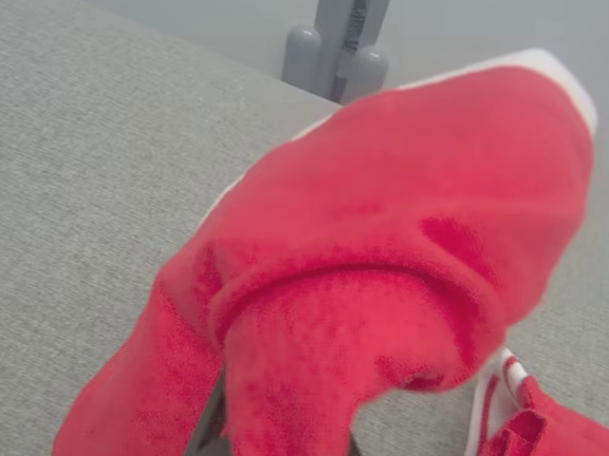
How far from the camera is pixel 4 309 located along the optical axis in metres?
0.21

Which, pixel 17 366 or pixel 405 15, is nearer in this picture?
pixel 17 366

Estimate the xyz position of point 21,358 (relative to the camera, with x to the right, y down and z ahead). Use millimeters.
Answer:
(-115, 52, 196)

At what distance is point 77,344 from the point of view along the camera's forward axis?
0.674 feet

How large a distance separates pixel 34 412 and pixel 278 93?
0.25m

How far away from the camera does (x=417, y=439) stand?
0.21 metres

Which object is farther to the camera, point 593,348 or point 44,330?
point 593,348

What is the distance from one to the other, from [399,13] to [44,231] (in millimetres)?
463

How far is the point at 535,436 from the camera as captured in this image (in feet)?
0.62

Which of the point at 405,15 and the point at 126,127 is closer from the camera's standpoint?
the point at 126,127

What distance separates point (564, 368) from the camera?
0.847ft

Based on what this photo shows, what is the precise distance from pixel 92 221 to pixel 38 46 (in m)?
0.14

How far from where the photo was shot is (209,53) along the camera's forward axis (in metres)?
0.37

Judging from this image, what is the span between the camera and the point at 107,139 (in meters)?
0.28

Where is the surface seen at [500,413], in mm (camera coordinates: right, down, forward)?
(86, 81, 225)

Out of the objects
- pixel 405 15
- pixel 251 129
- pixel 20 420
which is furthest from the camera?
pixel 405 15

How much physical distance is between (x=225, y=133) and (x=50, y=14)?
155 mm

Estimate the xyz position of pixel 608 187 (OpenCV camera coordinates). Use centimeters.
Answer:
(34.1, -4.3, 62.6)

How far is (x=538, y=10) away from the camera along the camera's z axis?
53.3 centimetres

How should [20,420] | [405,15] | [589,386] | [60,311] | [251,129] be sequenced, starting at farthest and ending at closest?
[405,15] > [251,129] > [589,386] > [60,311] > [20,420]

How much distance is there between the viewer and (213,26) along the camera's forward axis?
2.137ft

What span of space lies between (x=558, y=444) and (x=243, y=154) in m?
0.21

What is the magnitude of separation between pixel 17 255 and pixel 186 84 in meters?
0.16
